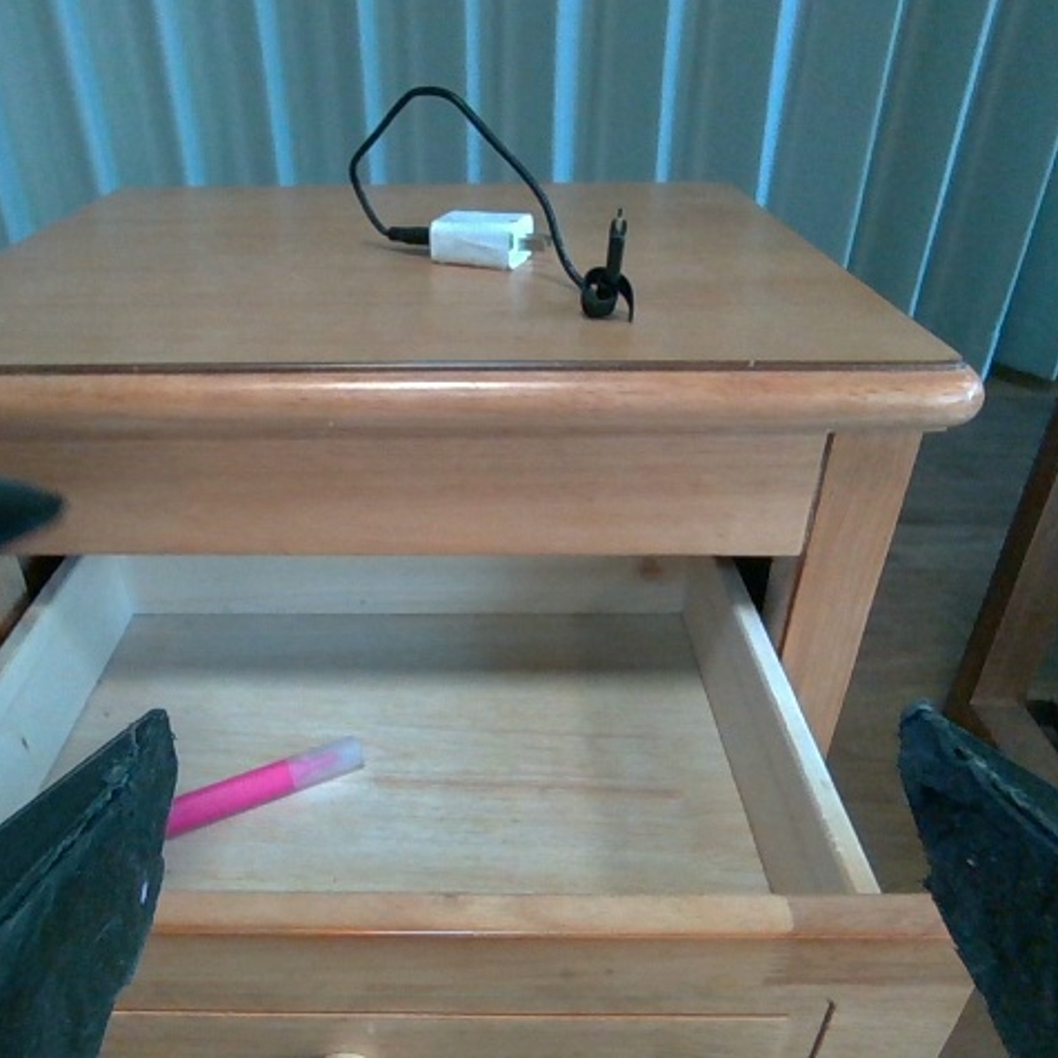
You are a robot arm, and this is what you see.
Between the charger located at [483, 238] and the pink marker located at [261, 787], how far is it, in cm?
29.7 centimeters.
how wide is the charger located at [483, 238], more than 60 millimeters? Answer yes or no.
No.
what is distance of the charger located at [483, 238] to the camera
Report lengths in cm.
46.1 centimeters.
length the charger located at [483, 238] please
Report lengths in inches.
2.1 inches.
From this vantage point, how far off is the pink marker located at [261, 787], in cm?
41.6 centimeters.
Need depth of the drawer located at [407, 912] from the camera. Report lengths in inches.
9.7 inches.
